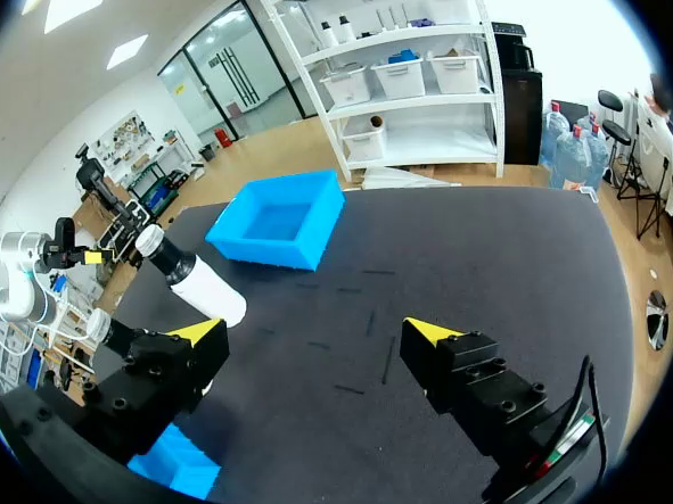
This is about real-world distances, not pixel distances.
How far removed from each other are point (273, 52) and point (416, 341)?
3787mm

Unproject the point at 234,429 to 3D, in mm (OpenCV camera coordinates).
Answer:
(-132, 243, 237)

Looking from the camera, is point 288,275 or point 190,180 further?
point 190,180

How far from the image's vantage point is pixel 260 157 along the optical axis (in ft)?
9.538

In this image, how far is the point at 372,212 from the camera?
40.9 centimetres

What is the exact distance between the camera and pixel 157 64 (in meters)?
2.584

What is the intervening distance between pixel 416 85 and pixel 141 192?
4.320m

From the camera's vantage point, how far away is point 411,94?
1.094 metres

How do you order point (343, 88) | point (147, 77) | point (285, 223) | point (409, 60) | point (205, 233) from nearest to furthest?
point (285, 223) < point (205, 233) < point (409, 60) < point (343, 88) < point (147, 77)

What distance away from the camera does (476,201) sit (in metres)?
0.345

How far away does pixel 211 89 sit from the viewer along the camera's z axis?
3.118 m

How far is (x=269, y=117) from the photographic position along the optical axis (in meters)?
3.487

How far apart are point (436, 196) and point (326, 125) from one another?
1.330 m

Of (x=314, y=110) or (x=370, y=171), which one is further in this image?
(x=314, y=110)

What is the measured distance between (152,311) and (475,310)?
0.661 meters

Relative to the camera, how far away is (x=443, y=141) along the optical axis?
4.718 ft

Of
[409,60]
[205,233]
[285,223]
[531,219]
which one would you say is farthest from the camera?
[409,60]

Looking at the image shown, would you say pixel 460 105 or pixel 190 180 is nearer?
pixel 460 105

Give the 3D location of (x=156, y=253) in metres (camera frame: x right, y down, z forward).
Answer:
(-0.216, 0.005, 0.232)

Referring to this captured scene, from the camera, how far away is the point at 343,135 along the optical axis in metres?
1.526

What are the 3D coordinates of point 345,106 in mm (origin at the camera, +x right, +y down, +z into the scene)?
(69, -934, 1347)

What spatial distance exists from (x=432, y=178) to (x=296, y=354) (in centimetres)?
147.5

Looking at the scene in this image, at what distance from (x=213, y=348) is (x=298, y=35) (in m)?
3.409
